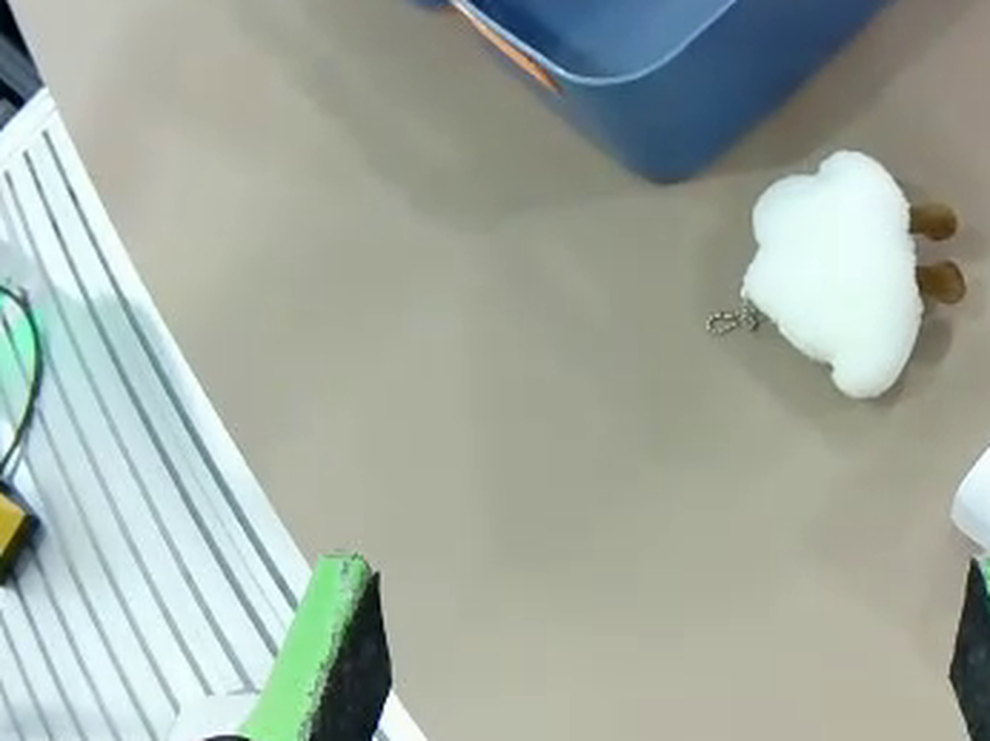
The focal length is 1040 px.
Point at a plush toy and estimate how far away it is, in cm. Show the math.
Pixel: (839, 278)
Edges: (787, 340), (903, 194)
Size in the image = √((903 − 787)² + (340 − 194)²) = 186 px
Real size ≈ 7.9 cm
Depth = focal length × real size ÷ size in the image = 1040 × 7.9 ÷ 186 = 44.2 cm
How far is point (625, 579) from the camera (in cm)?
43.2
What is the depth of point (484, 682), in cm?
42.9
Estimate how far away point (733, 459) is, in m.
0.443
